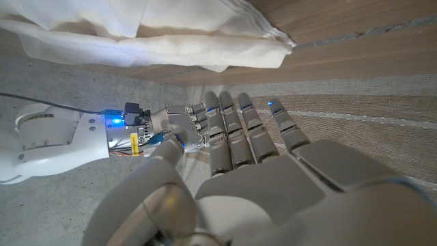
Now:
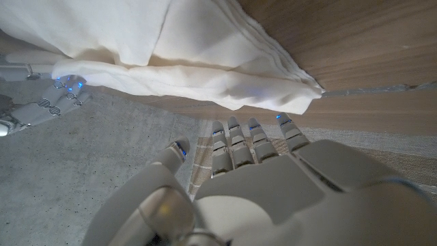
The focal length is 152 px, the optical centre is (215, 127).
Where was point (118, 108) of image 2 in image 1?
[101, 84]
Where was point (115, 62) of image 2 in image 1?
[99, 34]
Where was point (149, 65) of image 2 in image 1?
[137, 36]
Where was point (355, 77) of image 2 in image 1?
[317, 29]
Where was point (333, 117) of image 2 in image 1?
[308, 69]
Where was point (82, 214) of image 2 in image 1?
[90, 189]
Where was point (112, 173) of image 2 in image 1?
hidden
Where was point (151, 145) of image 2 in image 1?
hidden
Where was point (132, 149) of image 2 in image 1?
hidden
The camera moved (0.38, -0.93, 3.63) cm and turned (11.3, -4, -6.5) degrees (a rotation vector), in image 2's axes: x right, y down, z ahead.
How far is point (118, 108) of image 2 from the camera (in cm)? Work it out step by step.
Match in image 1: (101, 84)
Lens distortion: small
Without the rotation = (101, 84) rotated by (-11.3, 4, 6.5) degrees = (124, 105)
Disparity in x = 124 - 118 = 6 px, too small to triangulate
Depth by eye ≈ 74.0 cm
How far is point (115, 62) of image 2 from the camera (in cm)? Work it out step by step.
Match in image 1: (99, 34)
Lens distortion: small, but non-square pixels can throw off triangulation
Depth by eye ≈ 20.0 cm
